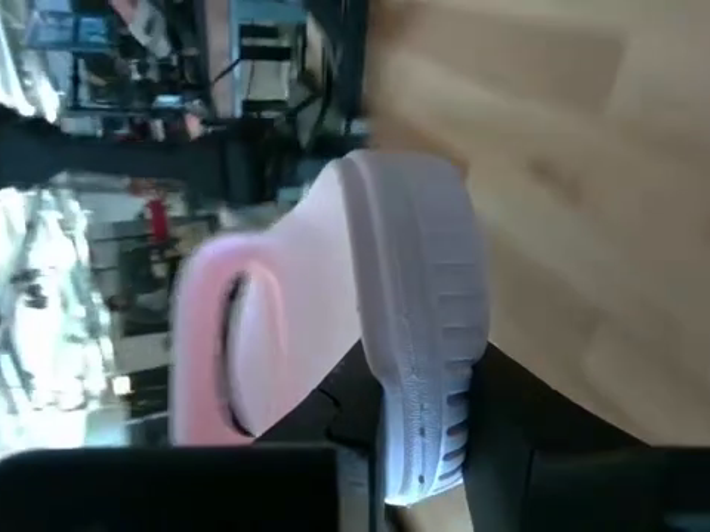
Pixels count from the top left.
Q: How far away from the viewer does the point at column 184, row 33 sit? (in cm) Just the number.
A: 44.8
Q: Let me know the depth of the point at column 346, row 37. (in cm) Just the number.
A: 46.0
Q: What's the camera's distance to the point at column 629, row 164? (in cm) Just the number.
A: 22.8
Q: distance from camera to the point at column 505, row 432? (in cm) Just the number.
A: 6.6
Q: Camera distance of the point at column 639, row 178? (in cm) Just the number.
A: 22.4
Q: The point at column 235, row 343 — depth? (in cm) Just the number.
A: 19.1
